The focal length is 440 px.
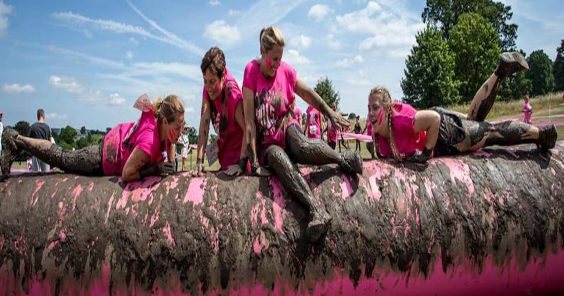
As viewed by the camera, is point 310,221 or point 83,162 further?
point 83,162

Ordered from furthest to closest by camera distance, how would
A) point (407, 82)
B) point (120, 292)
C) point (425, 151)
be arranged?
point (407, 82)
point (425, 151)
point (120, 292)

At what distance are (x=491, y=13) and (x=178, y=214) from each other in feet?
219

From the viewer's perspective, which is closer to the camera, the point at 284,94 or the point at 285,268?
the point at 285,268

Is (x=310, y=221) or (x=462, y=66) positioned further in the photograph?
(x=462, y=66)

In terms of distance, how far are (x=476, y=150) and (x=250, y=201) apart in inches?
94.2

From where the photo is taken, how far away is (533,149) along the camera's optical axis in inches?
174

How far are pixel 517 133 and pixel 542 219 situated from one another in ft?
2.93

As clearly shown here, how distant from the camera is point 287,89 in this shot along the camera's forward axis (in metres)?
4.19

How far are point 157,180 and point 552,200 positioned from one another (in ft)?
11.6

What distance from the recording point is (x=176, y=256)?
11.0 feet

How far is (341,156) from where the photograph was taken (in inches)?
148

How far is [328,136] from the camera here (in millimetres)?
12391

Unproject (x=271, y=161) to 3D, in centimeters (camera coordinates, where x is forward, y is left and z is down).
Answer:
(368, 8, 12)

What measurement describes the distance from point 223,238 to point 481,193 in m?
2.28

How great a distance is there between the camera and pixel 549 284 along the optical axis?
398 cm

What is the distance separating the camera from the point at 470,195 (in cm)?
384

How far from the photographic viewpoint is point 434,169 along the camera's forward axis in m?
3.98

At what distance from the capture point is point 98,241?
11.2 ft

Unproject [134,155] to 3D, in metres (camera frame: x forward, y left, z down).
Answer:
(3.75, 1.26, 0.07)

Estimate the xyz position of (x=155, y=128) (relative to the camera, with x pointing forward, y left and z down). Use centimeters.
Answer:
(398, 114, -18)

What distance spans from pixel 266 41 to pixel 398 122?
151 cm

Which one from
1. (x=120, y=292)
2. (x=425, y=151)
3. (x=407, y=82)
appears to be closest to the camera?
(x=120, y=292)
